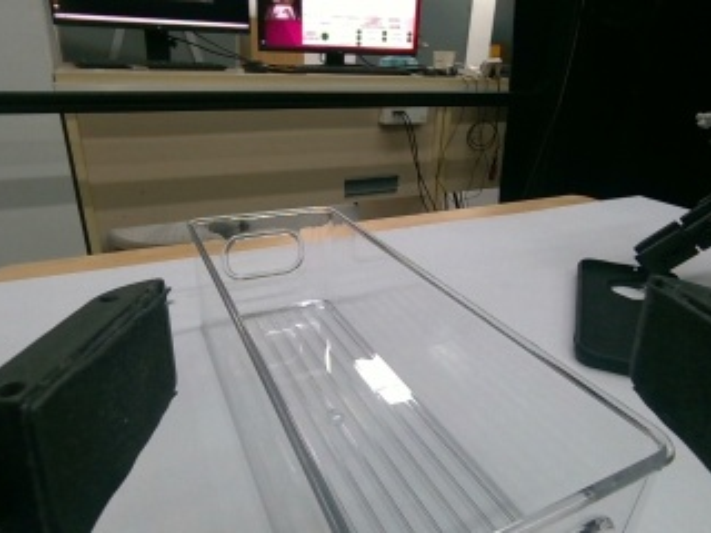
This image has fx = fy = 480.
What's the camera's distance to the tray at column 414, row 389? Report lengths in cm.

26.8 centimetres.

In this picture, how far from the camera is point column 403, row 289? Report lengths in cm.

25.9 centimetres.

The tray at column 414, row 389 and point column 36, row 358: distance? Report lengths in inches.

8.9 inches.

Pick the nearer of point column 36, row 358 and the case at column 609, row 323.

Point column 36, row 358.

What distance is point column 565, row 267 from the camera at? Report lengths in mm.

448 millimetres.

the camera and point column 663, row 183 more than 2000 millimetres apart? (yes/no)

No.

